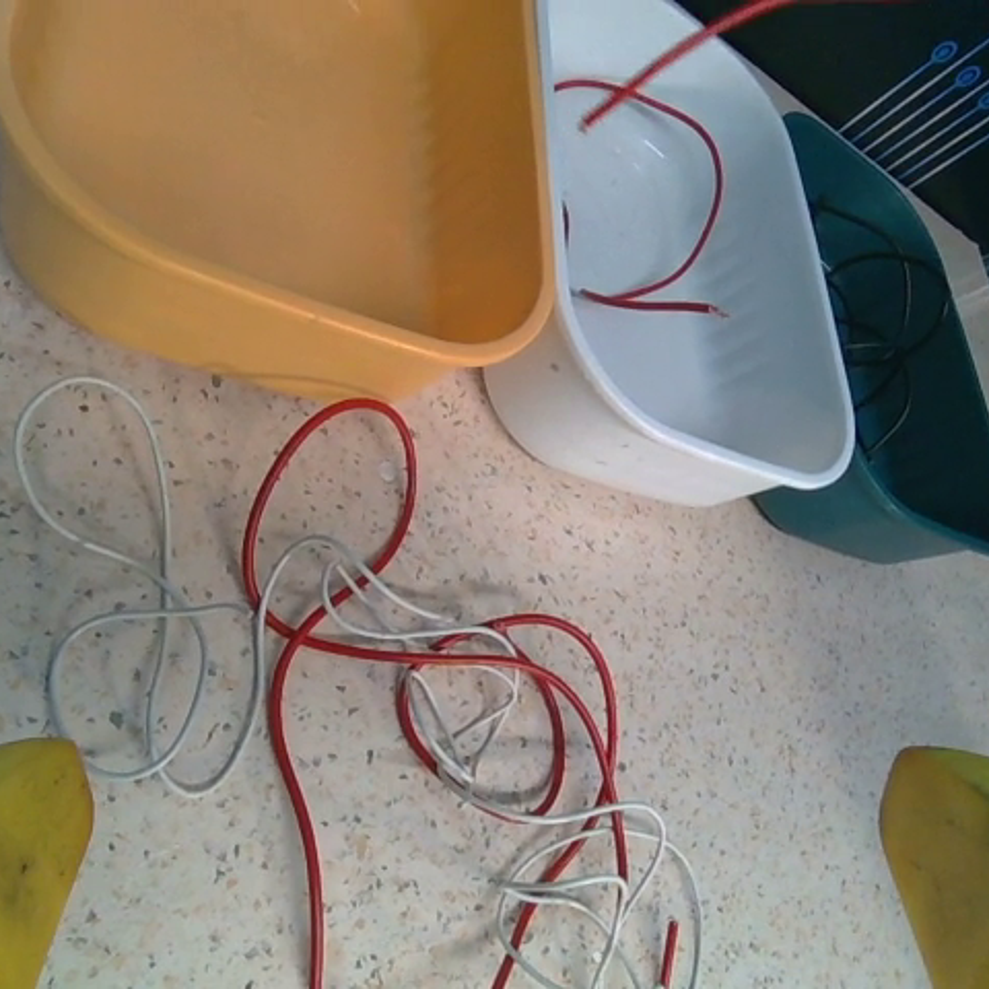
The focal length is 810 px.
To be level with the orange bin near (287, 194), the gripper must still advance 9.3 in.
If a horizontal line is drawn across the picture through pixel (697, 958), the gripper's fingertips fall above it.
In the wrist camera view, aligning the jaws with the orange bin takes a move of 2.8 in to the left and 1.5 in up.
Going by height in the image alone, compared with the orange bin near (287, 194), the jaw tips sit lower.
